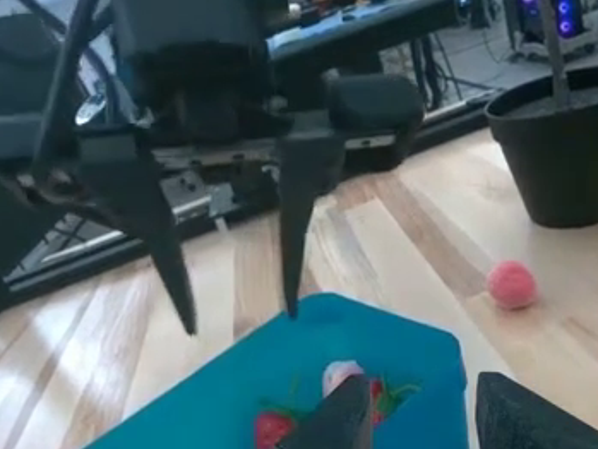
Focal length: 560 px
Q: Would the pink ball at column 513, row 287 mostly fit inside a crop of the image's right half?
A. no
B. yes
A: B
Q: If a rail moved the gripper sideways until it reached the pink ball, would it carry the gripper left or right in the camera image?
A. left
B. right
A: B
